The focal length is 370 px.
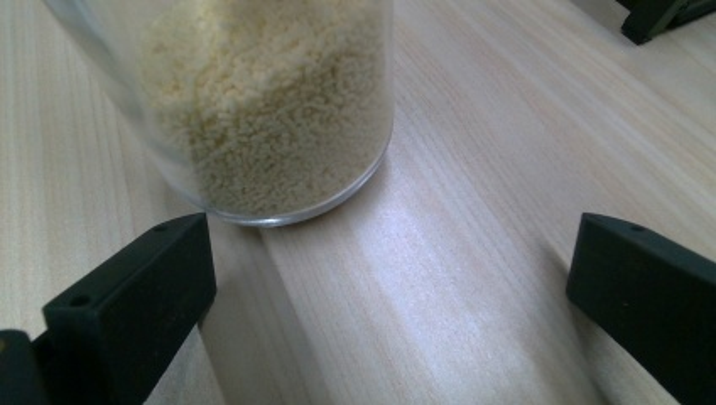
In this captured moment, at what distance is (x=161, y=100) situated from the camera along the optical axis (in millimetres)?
47

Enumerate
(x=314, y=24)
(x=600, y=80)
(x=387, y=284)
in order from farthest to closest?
1. (x=600, y=80)
2. (x=387, y=284)
3. (x=314, y=24)

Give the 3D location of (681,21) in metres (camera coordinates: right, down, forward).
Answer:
(0.084, -0.047, 0.095)

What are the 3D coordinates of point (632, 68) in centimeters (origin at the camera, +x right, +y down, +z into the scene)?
(6.7, -3.3, 8.9)

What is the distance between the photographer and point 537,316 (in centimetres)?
6.3

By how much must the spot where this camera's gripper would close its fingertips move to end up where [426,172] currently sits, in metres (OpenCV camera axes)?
(0.006, -0.013, -0.035)

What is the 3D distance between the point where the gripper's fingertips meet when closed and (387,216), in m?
0.04

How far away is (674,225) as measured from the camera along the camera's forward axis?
7.0cm

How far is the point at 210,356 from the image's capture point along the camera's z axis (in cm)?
6.3

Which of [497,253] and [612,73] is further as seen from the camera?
[612,73]

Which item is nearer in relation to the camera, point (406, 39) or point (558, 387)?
point (558, 387)

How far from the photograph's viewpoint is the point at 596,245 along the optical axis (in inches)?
2.03

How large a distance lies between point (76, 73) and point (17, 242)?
0.162 feet

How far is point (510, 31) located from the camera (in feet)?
0.32

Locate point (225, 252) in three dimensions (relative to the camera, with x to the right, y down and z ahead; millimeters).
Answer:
(-26, 10, 72)

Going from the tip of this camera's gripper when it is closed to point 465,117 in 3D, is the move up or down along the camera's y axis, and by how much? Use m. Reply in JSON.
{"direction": "up", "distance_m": 0.026}

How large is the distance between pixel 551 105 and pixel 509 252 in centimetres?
3.9

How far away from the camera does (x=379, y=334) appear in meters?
0.06

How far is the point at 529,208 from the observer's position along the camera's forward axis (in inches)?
2.87

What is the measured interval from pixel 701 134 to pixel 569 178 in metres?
0.03

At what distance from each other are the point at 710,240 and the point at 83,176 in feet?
0.42

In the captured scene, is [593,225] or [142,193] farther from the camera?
[142,193]

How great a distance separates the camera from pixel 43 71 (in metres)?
0.10

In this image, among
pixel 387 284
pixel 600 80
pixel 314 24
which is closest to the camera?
pixel 314 24

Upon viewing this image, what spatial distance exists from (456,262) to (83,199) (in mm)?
79

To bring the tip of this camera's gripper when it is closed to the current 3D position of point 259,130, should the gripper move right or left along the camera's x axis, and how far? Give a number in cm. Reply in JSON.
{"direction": "left", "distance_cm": 2.2}
